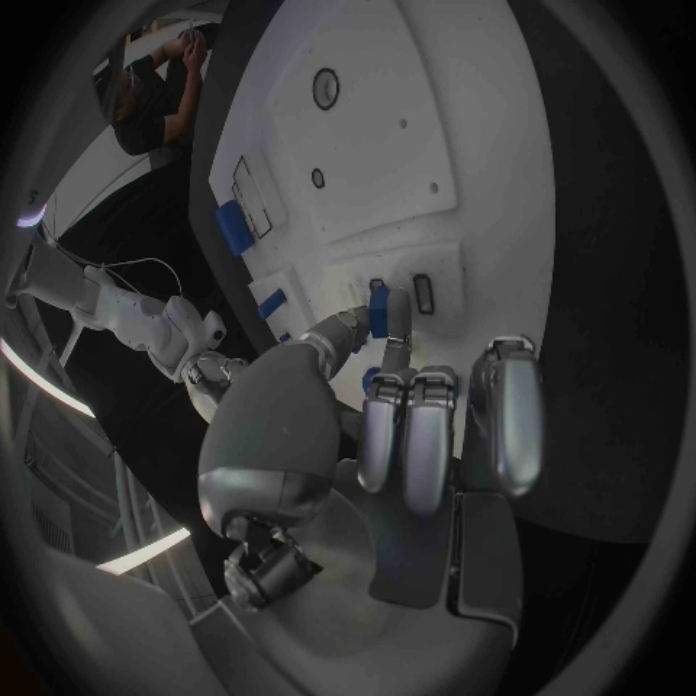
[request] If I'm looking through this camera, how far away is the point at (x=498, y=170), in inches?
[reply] 2.5in from the camera.
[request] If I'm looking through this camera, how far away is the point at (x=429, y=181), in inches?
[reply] 3.2in from the camera.
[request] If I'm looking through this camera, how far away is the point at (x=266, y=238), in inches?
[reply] 8.8in from the camera.
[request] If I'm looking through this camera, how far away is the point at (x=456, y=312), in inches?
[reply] 4.5in from the camera.
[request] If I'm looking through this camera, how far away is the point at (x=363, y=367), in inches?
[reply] 9.7in from the camera.
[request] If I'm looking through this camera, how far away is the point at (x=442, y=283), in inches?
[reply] 4.3in from the camera.
